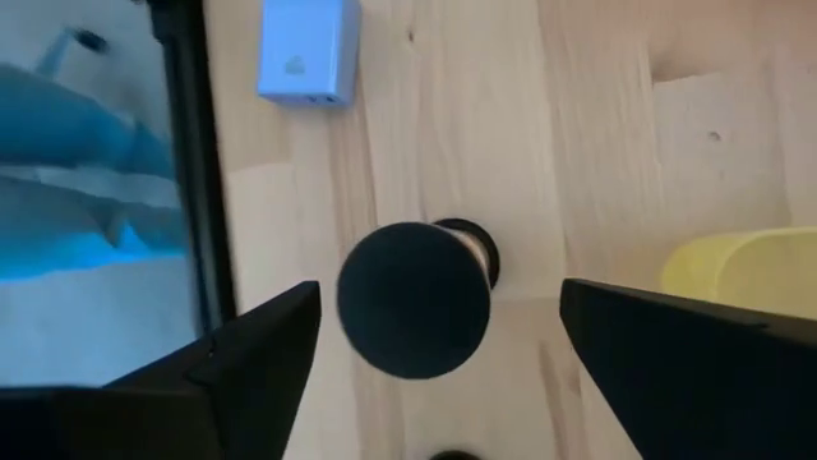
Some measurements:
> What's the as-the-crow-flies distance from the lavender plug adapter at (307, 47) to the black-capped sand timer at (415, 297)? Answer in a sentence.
The distance from the lavender plug adapter at (307, 47) to the black-capped sand timer at (415, 297) is 15.3 centimeters.
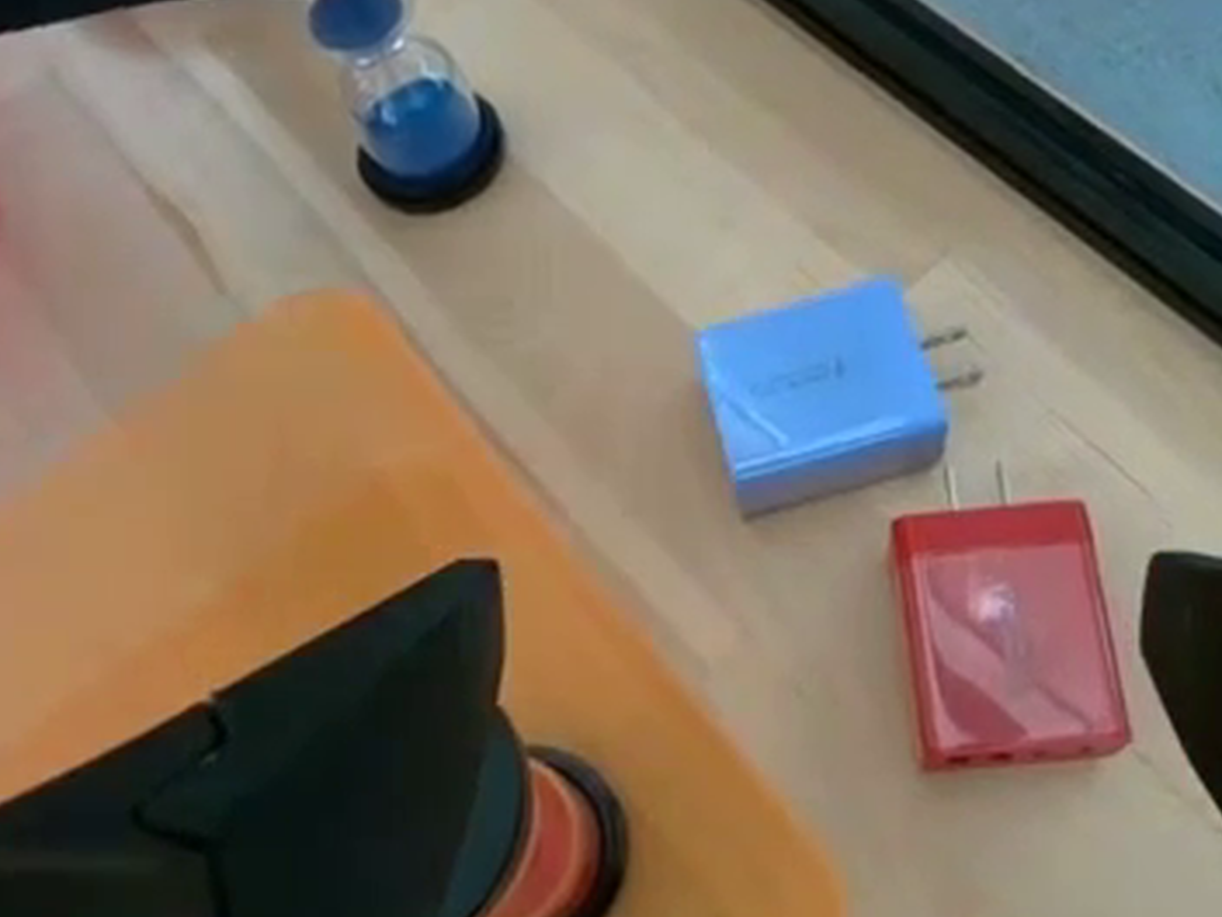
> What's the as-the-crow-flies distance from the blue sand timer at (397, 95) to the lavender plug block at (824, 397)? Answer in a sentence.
The distance from the blue sand timer at (397, 95) to the lavender plug block at (824, 397) is 15.7 centimeters.
